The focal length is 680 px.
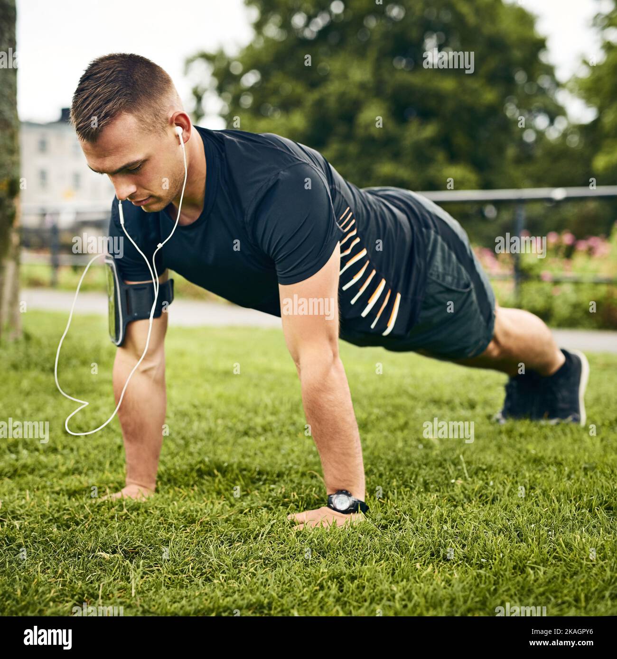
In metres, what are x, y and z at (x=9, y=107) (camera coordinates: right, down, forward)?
(-2.56, -1.90, 5.82)

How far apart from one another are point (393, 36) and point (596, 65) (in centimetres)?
638

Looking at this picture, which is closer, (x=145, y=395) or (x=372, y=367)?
(x=145, y=395)

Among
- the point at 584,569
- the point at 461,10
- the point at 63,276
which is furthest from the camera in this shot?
the point at 461,10

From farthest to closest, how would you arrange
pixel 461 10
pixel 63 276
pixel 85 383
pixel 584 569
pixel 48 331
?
pixel 461 10 > pixel 63 276 > pixel 48 331 > pixel 85 383 > pixel 584 569

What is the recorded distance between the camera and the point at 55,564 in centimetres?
216

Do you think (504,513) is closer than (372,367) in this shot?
Yes

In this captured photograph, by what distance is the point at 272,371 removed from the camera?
5.53 m

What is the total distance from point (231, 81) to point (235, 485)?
24452 millimetres

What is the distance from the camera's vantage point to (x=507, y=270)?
8.78 m

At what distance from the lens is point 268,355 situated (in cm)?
627

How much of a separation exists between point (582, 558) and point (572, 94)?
2322 cm

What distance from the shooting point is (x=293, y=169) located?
2316mm

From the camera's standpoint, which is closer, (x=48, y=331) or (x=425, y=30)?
(x=48, y=331)

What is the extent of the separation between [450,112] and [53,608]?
21.7 meters

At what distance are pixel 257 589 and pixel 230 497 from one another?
81cm

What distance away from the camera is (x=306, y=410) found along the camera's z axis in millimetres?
2373

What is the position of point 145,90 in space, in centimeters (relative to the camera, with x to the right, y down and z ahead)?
(-54, -79, 224)

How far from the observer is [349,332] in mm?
2803

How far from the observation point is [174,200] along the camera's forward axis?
2.54 meters

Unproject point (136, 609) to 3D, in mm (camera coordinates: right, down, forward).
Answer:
(-480, 782, 1898)

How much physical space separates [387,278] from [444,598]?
1285mm

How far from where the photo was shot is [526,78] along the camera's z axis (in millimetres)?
24922
